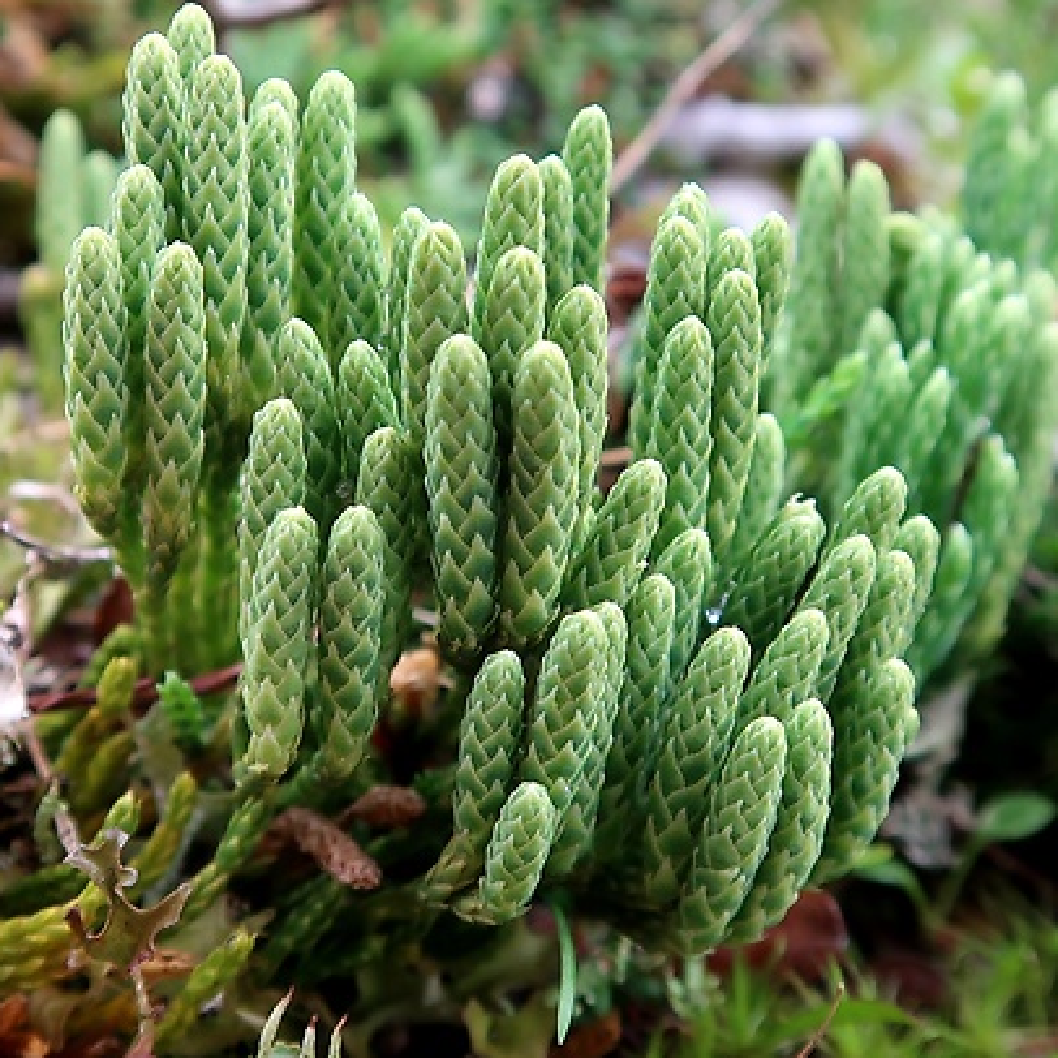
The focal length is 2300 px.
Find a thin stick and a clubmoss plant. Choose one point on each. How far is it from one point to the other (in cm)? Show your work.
Thin stick: pixel (699, 76), depth ~ 17.0 cm
Clubmoss plant: pixel (480, 517), depth ~ 10.7 cm
Gap in the image plane ~ 3.4 cm
Depth gap = 17.0 - 10.7 = 6.3 cm
Straight-line distance = sqrt(gap in the image plane**2 + depth gap**2) = sqrt(3.4**2 + 6.3**2) = 7.2 cm
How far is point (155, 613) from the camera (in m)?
0.119
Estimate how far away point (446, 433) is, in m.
0.105
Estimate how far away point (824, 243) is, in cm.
13.2
